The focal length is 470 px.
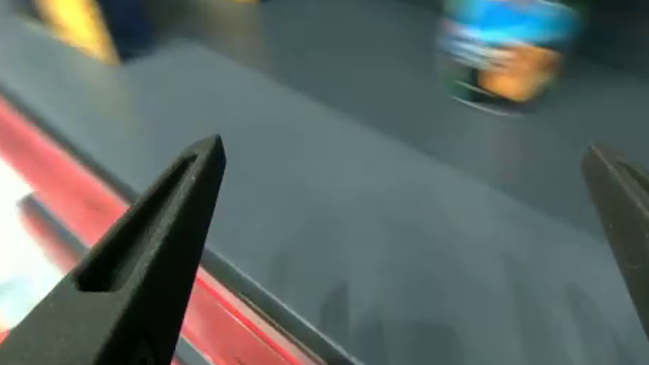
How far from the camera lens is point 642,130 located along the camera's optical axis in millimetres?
285

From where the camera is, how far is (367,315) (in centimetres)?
21.6

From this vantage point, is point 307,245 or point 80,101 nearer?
point 307,245

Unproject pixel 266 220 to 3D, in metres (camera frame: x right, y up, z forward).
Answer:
(-0.031, -0.020, 0.258)

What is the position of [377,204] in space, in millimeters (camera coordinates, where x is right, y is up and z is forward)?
(30, -12, 258)

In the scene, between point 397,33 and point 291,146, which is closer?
point 291,146

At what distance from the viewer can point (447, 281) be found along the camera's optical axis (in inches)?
8.73

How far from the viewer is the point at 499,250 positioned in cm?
23.2

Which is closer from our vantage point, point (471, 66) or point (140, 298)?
point (140, 298)

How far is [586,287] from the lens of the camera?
0.701ft

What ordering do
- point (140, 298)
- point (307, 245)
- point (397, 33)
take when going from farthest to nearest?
point (397, 33), point (307, 245), point (140, 298)

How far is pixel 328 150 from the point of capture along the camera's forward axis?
0.291 meters

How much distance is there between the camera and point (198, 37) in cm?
39.9

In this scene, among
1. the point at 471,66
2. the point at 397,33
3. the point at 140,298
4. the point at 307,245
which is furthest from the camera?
the point at 397,33

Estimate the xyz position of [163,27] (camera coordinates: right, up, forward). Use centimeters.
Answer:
(-13.9, 13.5, 41.6)

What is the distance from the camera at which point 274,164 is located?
28.6 centimetres

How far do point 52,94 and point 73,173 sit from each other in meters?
0.075

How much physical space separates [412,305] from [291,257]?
65 mm

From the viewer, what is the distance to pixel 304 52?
0.374 metres

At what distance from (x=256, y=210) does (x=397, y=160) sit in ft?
0.289

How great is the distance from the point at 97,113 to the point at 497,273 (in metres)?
0.283

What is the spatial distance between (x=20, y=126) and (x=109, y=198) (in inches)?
4.48

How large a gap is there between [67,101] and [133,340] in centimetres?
32.3
